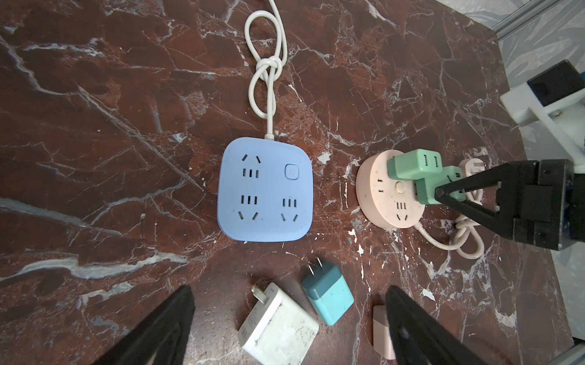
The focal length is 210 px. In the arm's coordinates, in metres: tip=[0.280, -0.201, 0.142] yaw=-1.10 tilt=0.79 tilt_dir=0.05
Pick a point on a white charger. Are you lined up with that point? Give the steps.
White charger: pixel (278, 325)
Going straight down, the gripper lands at: (240, 264)
Gap right in the picture: about 0.031 m
Gap up in the picture: about -0.048 m
Picture right, in the arm's axes = (cos(yaw), sin(yaw)) = (cos(-1.10), sin(-1.10)) = (0.454, -0.891)
Picture up, in the arm's axes = (-sin(yaw), cos(yaw)) = (0.891, 0.454)
Move = gap right * picture right + gap up * picture up = 0.031 * (0.454, -0.891) + (-0.048) * (0.891, 0.454) = (-0.029, -0.049) m
Goal = tip + move = (0.280, -0.201) + (-0.029, -0.049) = (0.251, -0.250) m
Distance to move = sqrt((-0.029)^2 + (-0.049)^2) = 0.057 m
Lined up (within 0.02 m)? 0.057 >= 0.02, so no
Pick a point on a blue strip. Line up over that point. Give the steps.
Blue strip: pixel (266, 189)
Going straight down, the gripper lands at: (240, 264)
Gap right in the picture: about 0.016 m
Gap up in the picture: about 0.069 m
Picture right, in the arm's axes = (cos(yaw), sin(yaw)) = (cos(-1.10), sin(-1.10)) = (0.454, -0.891)
Picture up, in the arm's axes = (-sin(yaw), cos(yaw)) = (0.891, 0.454)
Move = gap right * picture right + gap up * picture up = 0.016 * (0.454, -0.891) + 0.069 * (0.891, 0.454) = (0.069, 0.017) m
Goal = tip + move = (0.280, -0.201) + (0.069, 0.017) = (0.349, -0.184) m
Distance to move = sqrt(0.069^2 + 0.017^2) = 0.071 m
Lined up before the move (within 0.02 m)? 0.071 >= 0.02, so no
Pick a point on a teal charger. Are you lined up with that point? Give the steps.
Teal charger: pixel (329, 297)
Going straight down, the gripper lands at: (240, 264)
Gap right in the picture: about 0.089 m
Gap up in the picture: about -0.033 m
Picture right, in the arm's axes = (cos(yaw), sin(yaw)) = (cos(-1.10), sin(-1.10)) = (0.454, -0.891)
Picture up, in the arm's axes = (-sin(yaw), cos(yaw)) = (0.891, 0.454)
Move = gap right * picture right + gap up * picture up = 0.089 * (0.454, -0.891) + (-0.033) * (0.891, 0.454) = (0.011, -0.094) m
Goal = tip + move = (0.280, -0.201) + (0.011, -0.094) = (0.291, -0.295) m
Distance to move = sqrt(0.011^2 + (-0.094)^2) = 0.095 m
Lined up (within 0.02 m)? 0.095 >= 0.02, so no
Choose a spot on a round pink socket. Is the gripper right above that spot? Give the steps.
Round pink socket: pixel (380, 196)
Going straight down, the gripper lands at: (240, 264)
Gap right in the picture: about 0.166 m
Gap up in the picture: about 0.071 m
Picture right, in the arm's axes = (cos(yaw), sin(yaw)) = (cos(-1.10), sin(-1.10)) = (0.454, -0.891)
Picture up, in the arm's axes = (-sin(yaw), cos(yaw)) = (0.891, 0.454)
Move = gap right * picture right + gap up * picture up = 0.166 * (0.454, -0.891) + 0.071 * (0.891, 0.454) = (0.139, -0.116) m
Goal = tip + move = (0.280, -0.201) + (0.139, -0.116) = (0.419, -0.317) m
Distance to move = sqrt(0.139^2 + (-0.116)^2) = 0.181 m
Lined up (within 0.02 m)? 0.181 >= 0.02, so no
